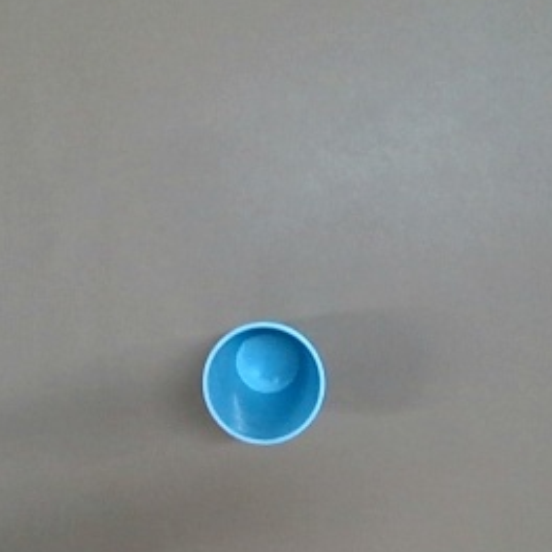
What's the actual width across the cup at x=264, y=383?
I'd say 3.3 inches.
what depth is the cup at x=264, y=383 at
Its depth is about 23.9 inches.
